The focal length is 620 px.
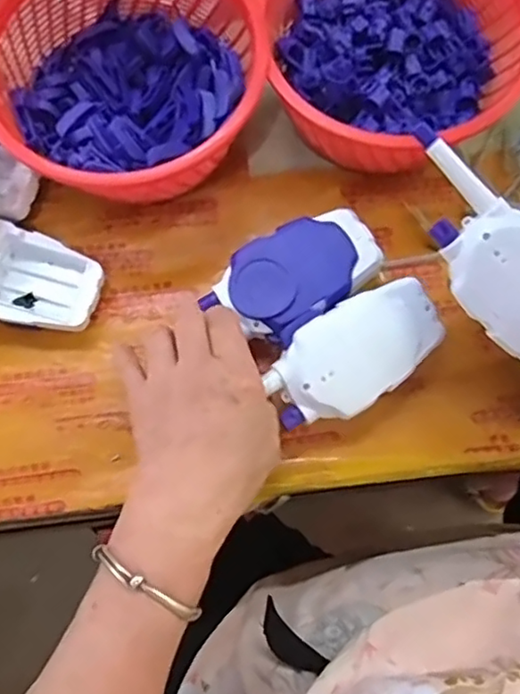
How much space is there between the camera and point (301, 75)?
17.60 inches

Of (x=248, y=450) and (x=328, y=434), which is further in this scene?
(x=328, y=434)

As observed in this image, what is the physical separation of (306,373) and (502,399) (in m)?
0.14

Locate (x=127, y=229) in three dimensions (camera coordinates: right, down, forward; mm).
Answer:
(-97, -85, 459)

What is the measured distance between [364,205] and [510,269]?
0.14 m

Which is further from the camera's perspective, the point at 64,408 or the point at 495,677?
the point at 64,408

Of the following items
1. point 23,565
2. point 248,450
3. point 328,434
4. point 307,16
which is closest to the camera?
point 248,450

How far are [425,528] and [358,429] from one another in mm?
664

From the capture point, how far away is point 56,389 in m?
0.42

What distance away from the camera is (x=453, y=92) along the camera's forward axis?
456mm

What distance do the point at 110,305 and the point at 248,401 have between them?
14.9cm

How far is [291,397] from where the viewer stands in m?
0.39

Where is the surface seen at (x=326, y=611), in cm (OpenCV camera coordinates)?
(4.4, 17.4, 39.9)

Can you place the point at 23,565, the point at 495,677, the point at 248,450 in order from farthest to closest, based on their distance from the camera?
the point at 23,565, the point at 248,450, the point at 495,677

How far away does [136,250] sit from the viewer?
0.45 metres

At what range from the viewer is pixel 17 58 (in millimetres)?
448

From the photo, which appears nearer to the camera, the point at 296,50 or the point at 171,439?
the point at 171,439

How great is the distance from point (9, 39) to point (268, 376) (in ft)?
0.95

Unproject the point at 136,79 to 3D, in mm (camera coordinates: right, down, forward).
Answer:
(-90, -192, 466)

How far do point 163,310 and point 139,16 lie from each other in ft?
0.70

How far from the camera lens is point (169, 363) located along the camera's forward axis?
36.6 cm

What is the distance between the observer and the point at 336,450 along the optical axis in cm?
41.0

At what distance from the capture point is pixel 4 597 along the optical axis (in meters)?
1.00
